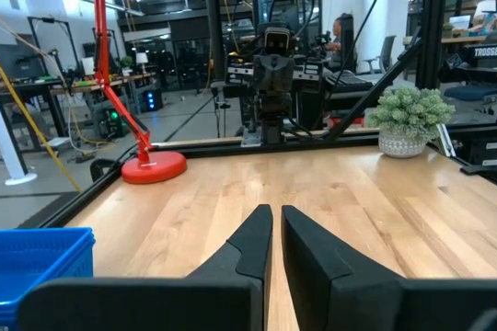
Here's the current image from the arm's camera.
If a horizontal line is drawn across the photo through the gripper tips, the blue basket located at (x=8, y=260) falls below it.
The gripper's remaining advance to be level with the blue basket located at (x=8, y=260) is 0.19 meters.
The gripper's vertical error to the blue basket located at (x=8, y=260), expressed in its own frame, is 0.17 meters down.
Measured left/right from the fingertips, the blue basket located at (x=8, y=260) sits 0.29 meters to the left.
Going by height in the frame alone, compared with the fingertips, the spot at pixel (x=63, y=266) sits lower.
